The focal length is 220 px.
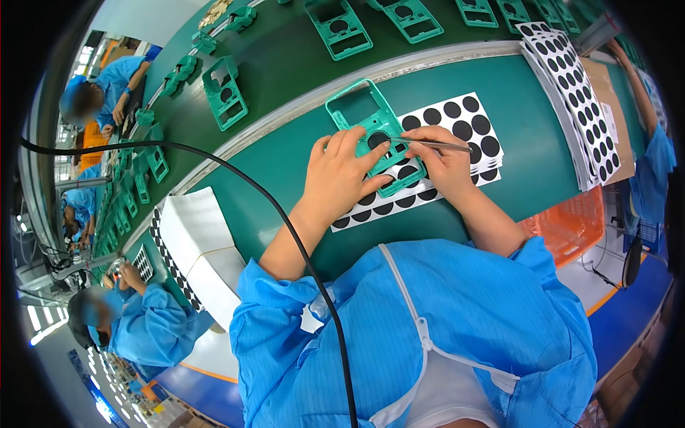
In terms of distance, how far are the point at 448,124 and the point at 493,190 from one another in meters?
0.13

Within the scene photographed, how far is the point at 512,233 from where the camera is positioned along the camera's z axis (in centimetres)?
25.4

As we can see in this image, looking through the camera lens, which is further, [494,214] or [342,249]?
[342,249]

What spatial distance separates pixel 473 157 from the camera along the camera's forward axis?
29.3 cm

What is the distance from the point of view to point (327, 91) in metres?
0.34

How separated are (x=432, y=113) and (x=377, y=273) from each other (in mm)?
257

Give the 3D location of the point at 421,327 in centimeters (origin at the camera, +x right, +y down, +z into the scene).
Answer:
(6.9, 9.9, 18.3)

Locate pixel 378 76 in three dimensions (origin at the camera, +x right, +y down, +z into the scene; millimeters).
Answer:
(53, -251, 315)

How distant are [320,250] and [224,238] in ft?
0.69

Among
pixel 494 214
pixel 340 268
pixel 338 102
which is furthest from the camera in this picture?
pixel 340 268

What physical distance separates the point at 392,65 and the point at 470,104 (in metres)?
0.15

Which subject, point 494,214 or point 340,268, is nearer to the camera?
point 494,214

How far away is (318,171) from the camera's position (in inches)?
11.30

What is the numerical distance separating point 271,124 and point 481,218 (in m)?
0.40

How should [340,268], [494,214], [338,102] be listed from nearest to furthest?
[494,214] → [338,102] → [340,268]

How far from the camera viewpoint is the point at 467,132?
28.9 cm

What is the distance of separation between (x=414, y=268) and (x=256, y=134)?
375 mm

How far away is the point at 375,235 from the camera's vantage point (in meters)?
0.36

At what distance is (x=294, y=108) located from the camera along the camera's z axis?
1.177 feet

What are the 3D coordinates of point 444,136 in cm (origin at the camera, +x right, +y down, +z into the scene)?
(11.2, -10.0, 22.4)

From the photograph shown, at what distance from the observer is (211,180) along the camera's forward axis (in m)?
0.43

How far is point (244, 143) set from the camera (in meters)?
0.40
